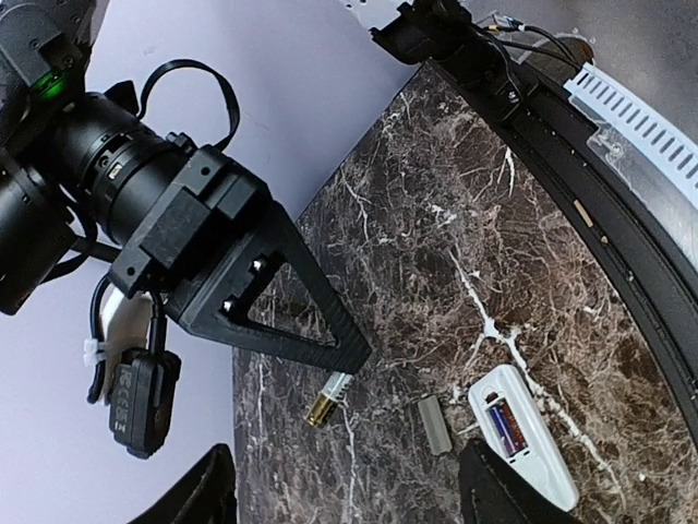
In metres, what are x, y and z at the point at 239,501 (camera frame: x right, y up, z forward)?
(-0.192, -0.453, 0.596)

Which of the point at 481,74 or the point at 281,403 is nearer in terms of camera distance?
the point at 481,74

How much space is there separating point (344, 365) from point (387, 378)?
25.9cm

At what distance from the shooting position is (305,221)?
699 mm

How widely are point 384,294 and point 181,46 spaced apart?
0.511 metres

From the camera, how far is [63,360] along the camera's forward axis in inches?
23.46

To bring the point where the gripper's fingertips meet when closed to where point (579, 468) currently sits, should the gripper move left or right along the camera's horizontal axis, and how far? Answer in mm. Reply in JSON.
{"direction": "right", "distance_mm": 171}

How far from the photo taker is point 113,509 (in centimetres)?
48.4

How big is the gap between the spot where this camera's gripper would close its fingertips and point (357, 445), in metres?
0.351

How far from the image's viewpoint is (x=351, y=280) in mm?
517

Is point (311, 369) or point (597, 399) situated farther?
point (311, 369)

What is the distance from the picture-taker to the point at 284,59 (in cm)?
56.5

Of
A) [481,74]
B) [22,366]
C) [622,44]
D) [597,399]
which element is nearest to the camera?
[597,399]

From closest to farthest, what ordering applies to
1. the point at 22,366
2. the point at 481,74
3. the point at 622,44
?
the point at 622,44
the point at 481,74
the point at 22,366

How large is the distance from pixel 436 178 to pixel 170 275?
36.3cm

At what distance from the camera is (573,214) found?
274mm

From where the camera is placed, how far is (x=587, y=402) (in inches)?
8.63

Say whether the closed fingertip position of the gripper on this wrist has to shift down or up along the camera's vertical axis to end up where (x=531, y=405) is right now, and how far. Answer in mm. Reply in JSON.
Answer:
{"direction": "down", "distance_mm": 53}

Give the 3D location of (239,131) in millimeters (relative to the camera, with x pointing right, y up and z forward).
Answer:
(-189, 247, 656)

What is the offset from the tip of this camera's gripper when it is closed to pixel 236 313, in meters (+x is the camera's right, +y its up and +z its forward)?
(-0.047, 0.033, 0.063)

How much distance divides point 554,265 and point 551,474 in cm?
16.6

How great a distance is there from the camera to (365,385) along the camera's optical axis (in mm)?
427

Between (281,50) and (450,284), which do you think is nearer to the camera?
(450,284)

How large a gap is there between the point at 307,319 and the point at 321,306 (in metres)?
0.435

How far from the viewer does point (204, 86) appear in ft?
1.890

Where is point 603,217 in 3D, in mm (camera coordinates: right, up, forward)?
(212, 37, 248)

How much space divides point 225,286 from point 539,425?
0.238 m
